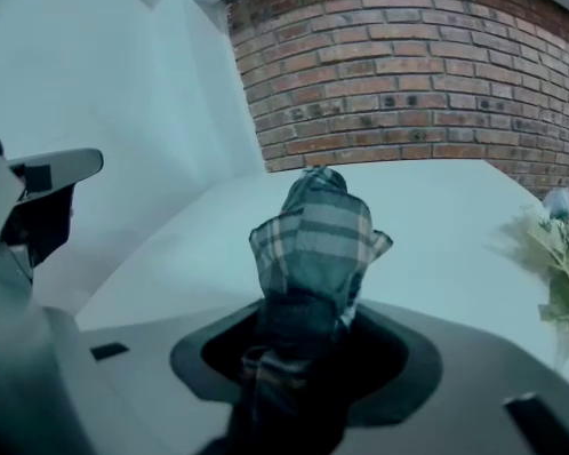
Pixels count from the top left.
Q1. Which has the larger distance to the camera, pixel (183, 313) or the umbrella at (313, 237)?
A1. Pixel (183, 313)

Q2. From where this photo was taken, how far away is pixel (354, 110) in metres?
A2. Approximately 0.482 m

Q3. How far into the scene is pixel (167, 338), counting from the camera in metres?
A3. Approximately 0.144 m

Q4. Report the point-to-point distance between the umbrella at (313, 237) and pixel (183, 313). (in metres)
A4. Approximately 0.188 m

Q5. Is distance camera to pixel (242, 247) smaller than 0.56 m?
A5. Yes

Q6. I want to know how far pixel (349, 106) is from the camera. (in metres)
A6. Approximately 0.482 m

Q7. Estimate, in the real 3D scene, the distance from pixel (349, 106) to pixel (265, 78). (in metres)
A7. Approximately 0.325 m

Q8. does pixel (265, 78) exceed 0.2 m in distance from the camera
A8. Yes

